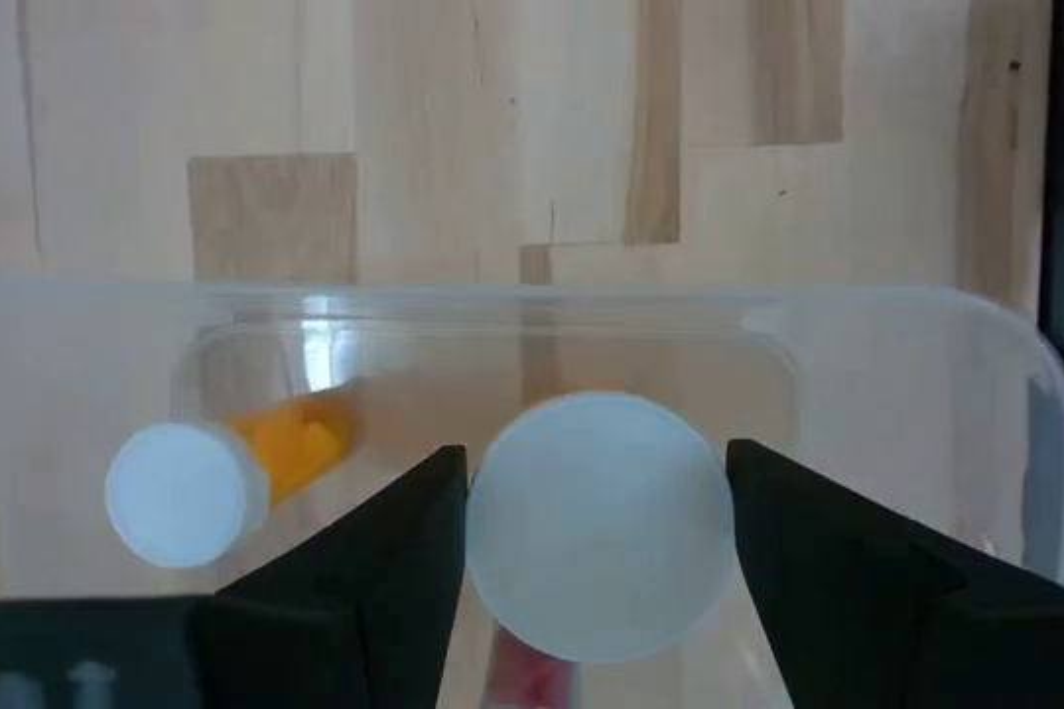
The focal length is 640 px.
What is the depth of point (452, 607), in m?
0.093
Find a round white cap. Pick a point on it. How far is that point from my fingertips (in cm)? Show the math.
Where the fingertips would meet: at (595, 473), depth ~ 11.0 cm
Round white cap: at (598, 532), depth ~ 10.1 cm
Forward = object depth - fingertip depth = 10.1 - 11.0 = -0.9 cm
Right of the fingertips ~ 0.0 cm
Down from the fingertips ~ 0.8 cm
Straight-line distance = sqrt(forward**2 + right**2 + down**2) = sqrt((-0.9)**2 + 0.0**2 + 0.8**2) = 1.2 cm
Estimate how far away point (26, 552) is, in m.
0.176
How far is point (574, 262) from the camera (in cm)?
17.4
